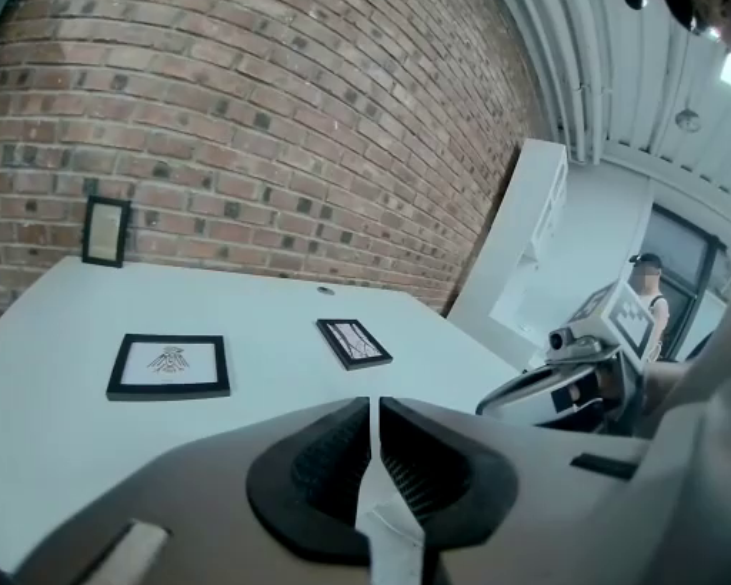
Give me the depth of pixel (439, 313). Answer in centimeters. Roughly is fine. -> 144 centimeters or so.
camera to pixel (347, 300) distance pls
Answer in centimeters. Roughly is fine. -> Maybe 68 centimeters.
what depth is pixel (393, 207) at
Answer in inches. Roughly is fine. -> The camera is 31 inches from pixel (393, 207).
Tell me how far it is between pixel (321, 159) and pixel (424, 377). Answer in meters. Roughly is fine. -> That's roughly 0.63 meters.
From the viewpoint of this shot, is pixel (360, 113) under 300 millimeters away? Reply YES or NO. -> NO
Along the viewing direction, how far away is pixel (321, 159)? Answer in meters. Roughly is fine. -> Its depth is about 0.56 meters.
